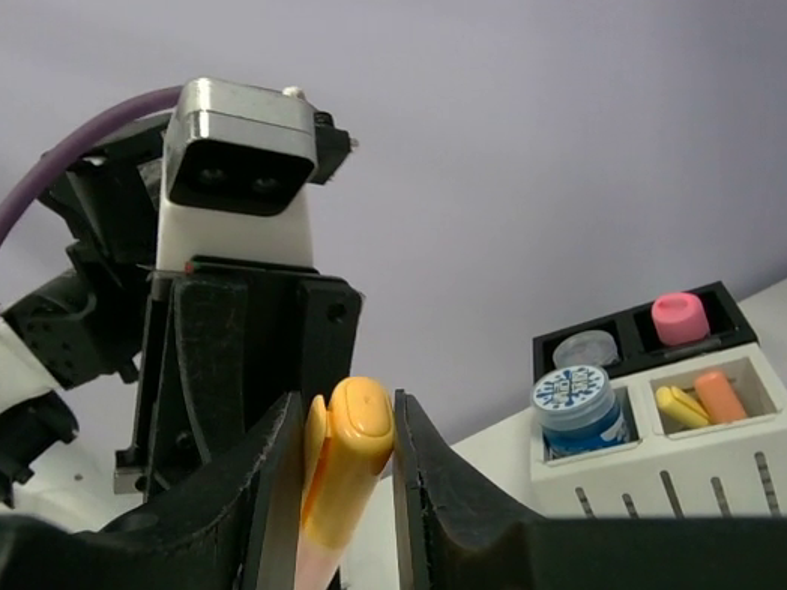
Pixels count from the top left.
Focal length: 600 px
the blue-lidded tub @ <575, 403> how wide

The physical width of the blue-lidded tub @ <575, 403> comes out to 6 centimeters.

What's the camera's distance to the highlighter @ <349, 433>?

From where the picture was taken, the highlighter @ <349, 433> is about 13 centimeters away.

